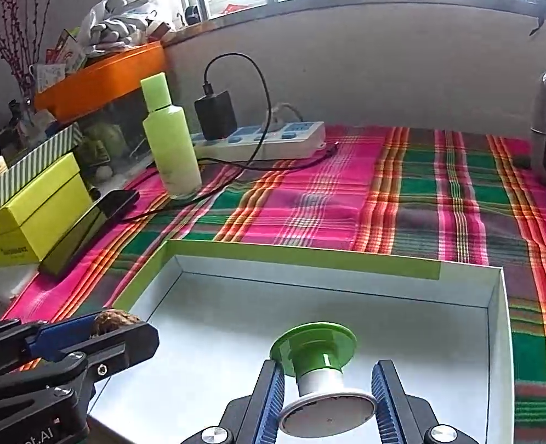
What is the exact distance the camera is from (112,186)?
0.55 meters

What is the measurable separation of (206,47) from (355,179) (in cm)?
44.7

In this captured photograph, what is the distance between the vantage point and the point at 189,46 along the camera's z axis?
23.77 inches

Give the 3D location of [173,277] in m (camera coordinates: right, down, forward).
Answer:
(-0.082, 0.043, 0.267)

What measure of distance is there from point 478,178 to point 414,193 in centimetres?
8.3

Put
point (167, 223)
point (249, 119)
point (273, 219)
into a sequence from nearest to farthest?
point (273, 219), point (167, 223), point (249, 119)

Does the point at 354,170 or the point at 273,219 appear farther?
the point at 354,170

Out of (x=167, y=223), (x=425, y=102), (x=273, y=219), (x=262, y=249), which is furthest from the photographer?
(x=425, y=102)

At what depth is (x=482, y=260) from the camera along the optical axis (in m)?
0.21

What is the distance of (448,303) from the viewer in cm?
18.6

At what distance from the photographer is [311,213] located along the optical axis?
0.31m

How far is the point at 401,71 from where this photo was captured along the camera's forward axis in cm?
48.4

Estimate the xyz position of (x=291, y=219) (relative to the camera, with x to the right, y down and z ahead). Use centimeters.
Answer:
(1.7, -0.3, 30.5)

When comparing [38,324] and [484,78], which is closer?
[38,324]

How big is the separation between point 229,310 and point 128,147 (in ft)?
1.59

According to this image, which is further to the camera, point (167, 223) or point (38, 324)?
point (167, 223)

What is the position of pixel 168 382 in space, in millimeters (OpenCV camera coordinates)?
(-70, 97, 189)

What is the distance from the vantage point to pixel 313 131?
425 millimetres

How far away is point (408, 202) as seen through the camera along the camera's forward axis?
29.1 centimetres

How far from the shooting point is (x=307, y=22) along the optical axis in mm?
504

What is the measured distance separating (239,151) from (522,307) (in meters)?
0.38

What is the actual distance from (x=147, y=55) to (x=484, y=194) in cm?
58.2

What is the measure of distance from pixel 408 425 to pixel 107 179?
0.64m
